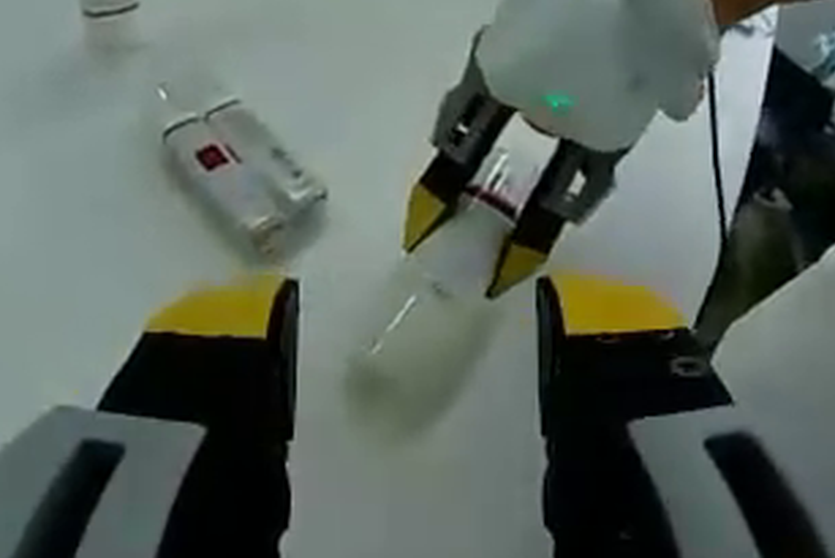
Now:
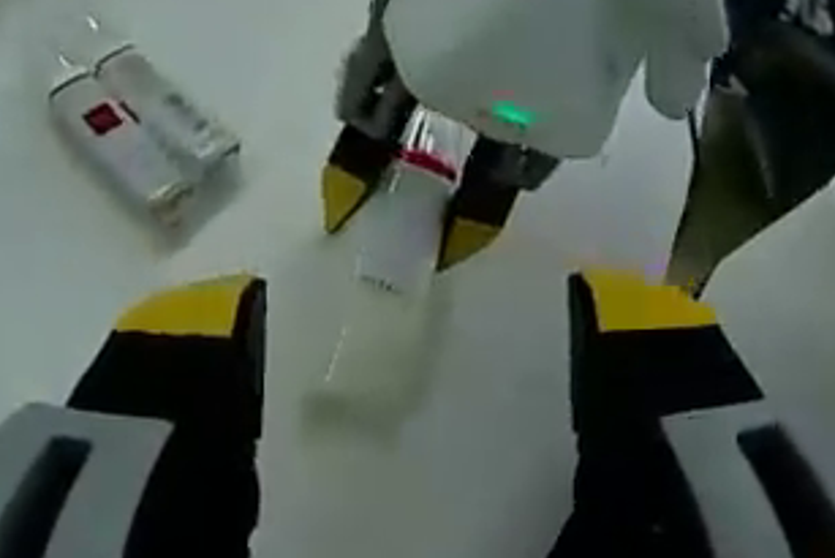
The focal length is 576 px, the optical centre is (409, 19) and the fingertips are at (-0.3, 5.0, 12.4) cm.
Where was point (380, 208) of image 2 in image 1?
[451, 231]
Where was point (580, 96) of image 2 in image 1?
[610, 99]
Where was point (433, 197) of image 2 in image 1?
[496, 229]
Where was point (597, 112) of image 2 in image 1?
[623, 112]
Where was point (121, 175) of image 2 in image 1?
[224, 207]
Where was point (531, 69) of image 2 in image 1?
[575, 76]
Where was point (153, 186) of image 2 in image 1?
[252, 216]
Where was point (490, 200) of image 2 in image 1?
[540, 227]
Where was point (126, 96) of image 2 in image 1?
[231, 141]
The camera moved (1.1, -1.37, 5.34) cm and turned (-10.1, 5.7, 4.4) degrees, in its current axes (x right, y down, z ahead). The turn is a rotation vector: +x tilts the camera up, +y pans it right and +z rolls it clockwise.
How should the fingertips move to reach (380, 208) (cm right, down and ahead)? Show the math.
Match in image 1: (451, 231)
Lens distortion: too large to triangulate
Depth ≈ 24.0 cm
Right of the camera ≈ -1.3 cm
Down from the camera ≈ 8.2 cm
Offset = (right, down, depth) - fingertips = (-1.3, 8.2, 24.0) - (-0.3, 5.0, 12.4) = (-1.0, 3.2, 11.6) cm
Would the fingertips close on that exact spot? no
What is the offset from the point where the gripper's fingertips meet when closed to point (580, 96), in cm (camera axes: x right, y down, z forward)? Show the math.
Match in image 1: (610, 99)
Lens distortion: too large to triangulate
Depth ≈ 13.4 cm
Right of the camera ≈ 4.1 cm
Down from the camera ≈ 1.9 cm
Offset = (right, down, depth) - fingertips = (4.1, 1.9, 13.4) - (-0.3, 5.0, 12.4) = (4.4, -3.1, 1.0) cm
Would the fingertips close on that exact spot? no
